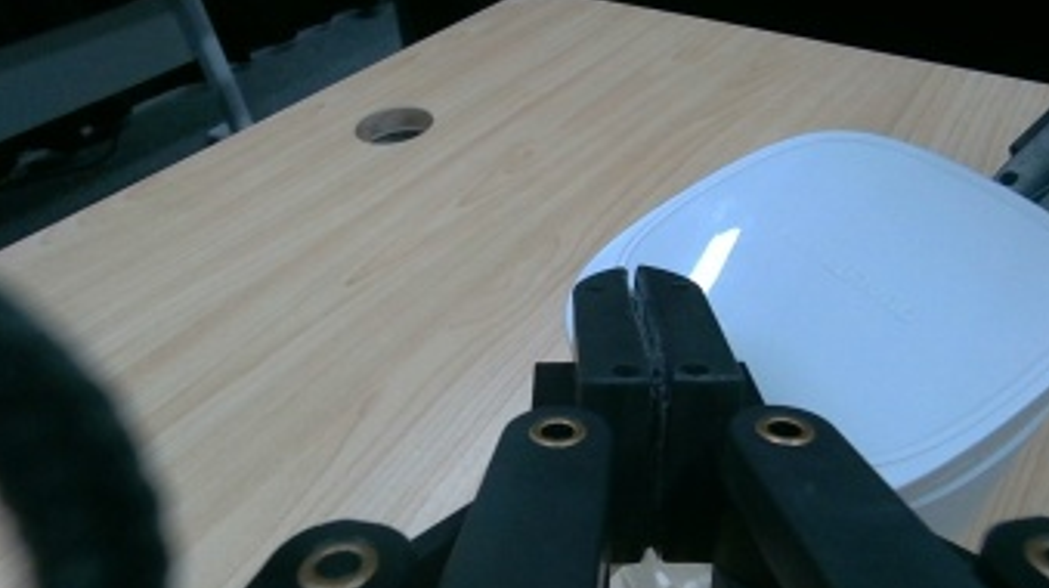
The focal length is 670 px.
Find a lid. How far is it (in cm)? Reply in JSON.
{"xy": [911, 295], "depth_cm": 10.8}
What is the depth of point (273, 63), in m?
2.085
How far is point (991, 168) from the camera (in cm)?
36.2
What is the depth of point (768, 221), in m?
0.129
